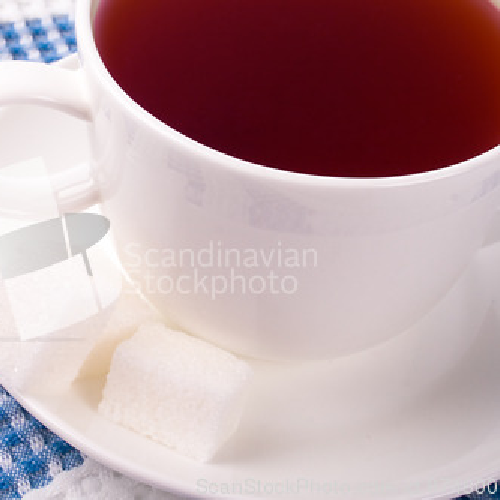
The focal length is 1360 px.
Need depth of the sugar cube at (176, 391) from the camera. Use mm. Answer in a sentence. -> In camera coordinates, the sugar cube at (176, 391) has a depth of 204 millimeters.
To pick up the sugar cube at (176, 391), how wide is it across (mm)? Answer in a sentence. -> The span of the sugar cube at (176, 391) from edge to edge is 17 millimeters.
Please compute the straight-line distance between the cup handle at (11, 93) and the sugar cube at (176, 391). Use mm. Answer in a sentence. -> As the crow flies, the cup handle at (11, 93) to the sugar cube at (176, 391) is 51 millimeters.
